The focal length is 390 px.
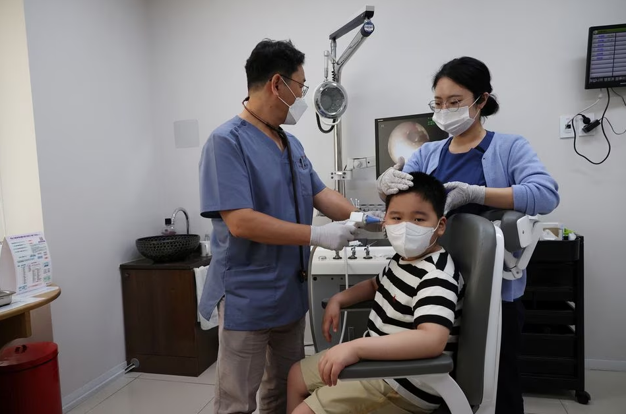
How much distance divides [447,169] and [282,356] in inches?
32.7

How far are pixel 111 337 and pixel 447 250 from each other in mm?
2146

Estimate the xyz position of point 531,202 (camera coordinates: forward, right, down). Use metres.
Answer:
(1.07, 0.59, -0.01)

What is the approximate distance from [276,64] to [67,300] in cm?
177

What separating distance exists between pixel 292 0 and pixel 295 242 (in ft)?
6.73

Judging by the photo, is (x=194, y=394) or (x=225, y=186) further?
(x=194, y=394)

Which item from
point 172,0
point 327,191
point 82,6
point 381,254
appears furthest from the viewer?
point 172,0

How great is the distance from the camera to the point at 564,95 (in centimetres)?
225

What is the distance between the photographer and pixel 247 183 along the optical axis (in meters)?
1.15

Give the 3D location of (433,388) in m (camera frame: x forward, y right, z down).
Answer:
(0.92, 0.28, 0.42)

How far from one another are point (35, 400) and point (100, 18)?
2094mm

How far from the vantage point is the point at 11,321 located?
1.60m

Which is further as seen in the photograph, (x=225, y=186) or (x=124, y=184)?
(x=124, y=184)

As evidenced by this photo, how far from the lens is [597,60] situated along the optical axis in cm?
210

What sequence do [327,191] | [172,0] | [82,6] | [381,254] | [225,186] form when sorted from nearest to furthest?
[225,186] → [327,191] → [381,254] → [82,6] → [172,0]

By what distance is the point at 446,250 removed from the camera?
3.70 ft

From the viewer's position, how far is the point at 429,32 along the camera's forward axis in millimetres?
2404

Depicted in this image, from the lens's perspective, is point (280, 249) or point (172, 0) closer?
point (280, 249)

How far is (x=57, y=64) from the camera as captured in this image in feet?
6.86

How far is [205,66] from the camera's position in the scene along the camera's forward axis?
9.08 ft

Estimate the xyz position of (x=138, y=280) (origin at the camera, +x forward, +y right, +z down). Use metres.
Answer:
(2.45, -1.09, 0.46)

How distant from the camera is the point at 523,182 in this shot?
111 cm

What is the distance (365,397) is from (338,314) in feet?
0.85
